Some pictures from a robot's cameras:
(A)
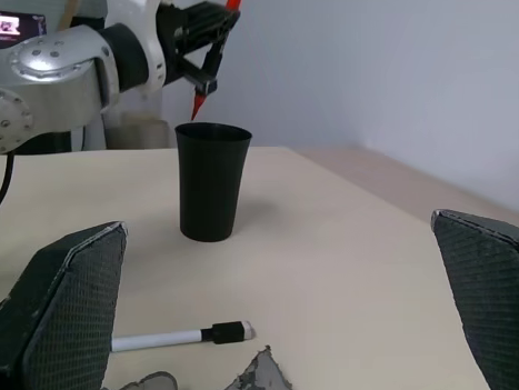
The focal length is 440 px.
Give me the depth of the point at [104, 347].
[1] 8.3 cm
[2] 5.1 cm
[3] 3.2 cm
1
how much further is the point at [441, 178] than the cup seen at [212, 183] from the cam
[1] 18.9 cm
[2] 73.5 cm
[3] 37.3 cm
3
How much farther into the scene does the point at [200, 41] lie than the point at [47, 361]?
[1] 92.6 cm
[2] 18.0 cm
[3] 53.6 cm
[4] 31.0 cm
4
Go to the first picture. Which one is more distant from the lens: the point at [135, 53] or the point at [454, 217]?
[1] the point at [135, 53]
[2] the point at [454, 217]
1
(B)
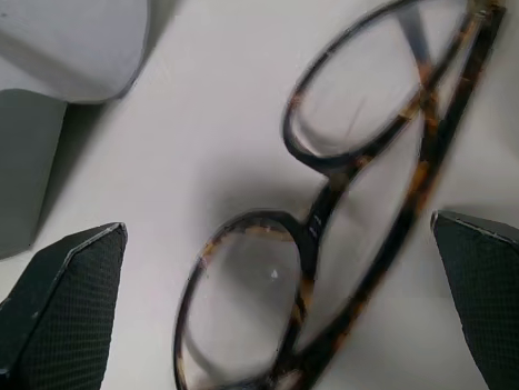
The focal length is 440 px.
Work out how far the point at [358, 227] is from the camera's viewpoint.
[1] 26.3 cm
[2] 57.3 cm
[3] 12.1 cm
3
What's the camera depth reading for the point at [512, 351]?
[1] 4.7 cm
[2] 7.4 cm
2
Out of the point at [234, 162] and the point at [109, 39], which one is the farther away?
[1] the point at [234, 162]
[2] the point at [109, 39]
2
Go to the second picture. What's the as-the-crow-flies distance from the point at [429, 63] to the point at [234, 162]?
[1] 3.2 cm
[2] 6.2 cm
2
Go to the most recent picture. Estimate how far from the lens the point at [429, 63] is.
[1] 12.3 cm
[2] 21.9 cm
1
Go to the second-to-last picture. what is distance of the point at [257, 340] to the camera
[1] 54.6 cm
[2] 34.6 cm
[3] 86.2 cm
2
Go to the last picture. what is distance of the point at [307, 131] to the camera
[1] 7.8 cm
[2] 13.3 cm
2
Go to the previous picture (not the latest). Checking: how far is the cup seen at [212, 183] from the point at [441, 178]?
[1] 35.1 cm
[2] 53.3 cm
2
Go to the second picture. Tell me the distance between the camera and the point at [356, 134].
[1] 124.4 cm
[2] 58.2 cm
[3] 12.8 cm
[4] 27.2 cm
3
